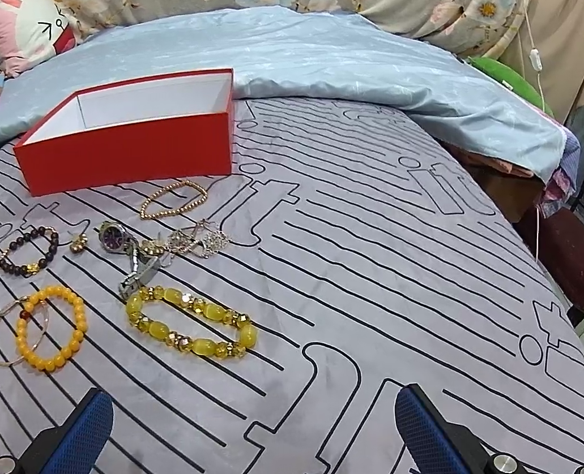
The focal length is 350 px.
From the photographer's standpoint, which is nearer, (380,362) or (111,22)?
(380,362)

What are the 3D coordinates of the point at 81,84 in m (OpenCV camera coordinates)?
(-0.365, -0.296, 0.512)

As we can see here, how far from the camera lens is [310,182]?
1.099ft

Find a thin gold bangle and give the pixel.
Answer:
(12, 333)

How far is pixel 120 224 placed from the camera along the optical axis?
27.8 centimetres

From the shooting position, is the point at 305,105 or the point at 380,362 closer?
the point at 380,362

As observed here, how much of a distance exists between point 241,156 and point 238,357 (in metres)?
0.233

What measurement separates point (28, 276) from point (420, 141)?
47.4 cm

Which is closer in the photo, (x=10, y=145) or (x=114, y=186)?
(x=114, y=186)

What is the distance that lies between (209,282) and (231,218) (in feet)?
0.231

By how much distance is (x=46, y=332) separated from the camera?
0.193 meters

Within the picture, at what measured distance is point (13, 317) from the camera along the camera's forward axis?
0.650 feet

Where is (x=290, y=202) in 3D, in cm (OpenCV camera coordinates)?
(-0.1, -3.1, 30.9)

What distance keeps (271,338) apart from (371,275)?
0.090 meters

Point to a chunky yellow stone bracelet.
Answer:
(191, 323)

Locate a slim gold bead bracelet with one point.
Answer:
(175, 198)

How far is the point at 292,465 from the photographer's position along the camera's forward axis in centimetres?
14.8

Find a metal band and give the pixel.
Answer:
(126, 248)

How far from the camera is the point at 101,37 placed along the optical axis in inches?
34.88

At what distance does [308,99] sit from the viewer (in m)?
0.516

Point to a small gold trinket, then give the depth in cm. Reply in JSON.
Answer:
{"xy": [77, 245], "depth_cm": 25.2}

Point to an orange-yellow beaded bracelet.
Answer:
(52, 328)

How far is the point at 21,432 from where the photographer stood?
0.137 m
